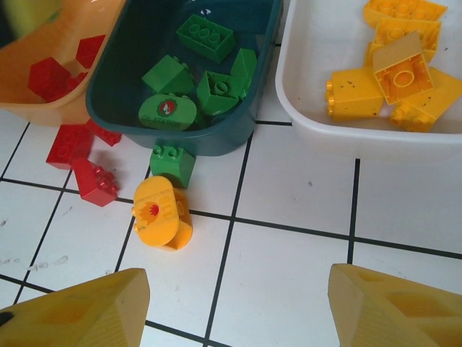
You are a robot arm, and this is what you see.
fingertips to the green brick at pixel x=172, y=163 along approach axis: 17 cm
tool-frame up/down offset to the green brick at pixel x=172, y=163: down: 3 cm
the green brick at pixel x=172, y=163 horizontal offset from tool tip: left: 6 cm
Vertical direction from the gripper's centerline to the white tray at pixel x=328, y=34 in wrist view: up
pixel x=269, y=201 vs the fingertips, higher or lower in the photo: higher
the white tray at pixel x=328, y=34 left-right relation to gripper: right
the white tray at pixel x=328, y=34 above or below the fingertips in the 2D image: above
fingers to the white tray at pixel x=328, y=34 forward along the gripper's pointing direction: 27 cm
